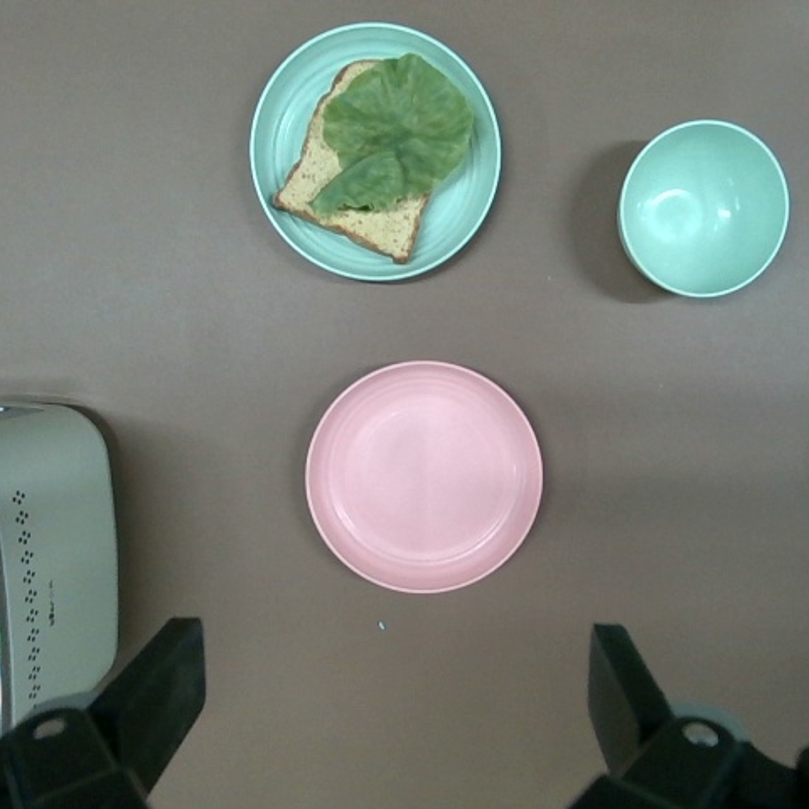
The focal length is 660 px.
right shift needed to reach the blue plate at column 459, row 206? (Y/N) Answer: Y
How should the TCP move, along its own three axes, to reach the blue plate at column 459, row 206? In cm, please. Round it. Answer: 3 centimetres right, 20 centimetres up, 39 centimetres forward
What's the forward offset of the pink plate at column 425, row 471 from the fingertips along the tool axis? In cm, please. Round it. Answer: 41 centimetres
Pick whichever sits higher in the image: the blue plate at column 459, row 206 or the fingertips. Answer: the blue plate at column 459, row 206
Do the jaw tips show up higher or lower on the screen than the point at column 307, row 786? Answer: higher
